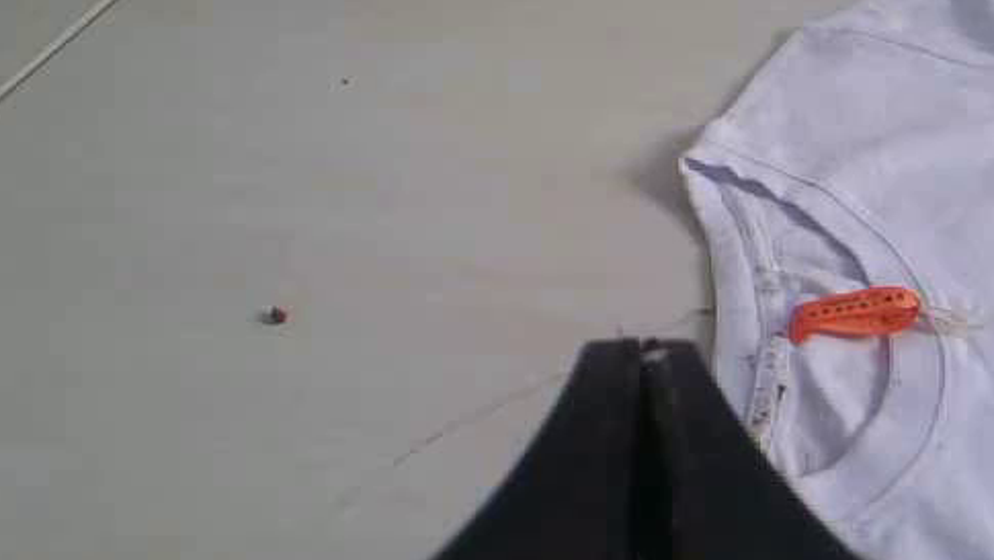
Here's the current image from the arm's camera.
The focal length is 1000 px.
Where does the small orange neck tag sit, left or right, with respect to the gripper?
right
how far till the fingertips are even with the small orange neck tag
22.3 centimeters
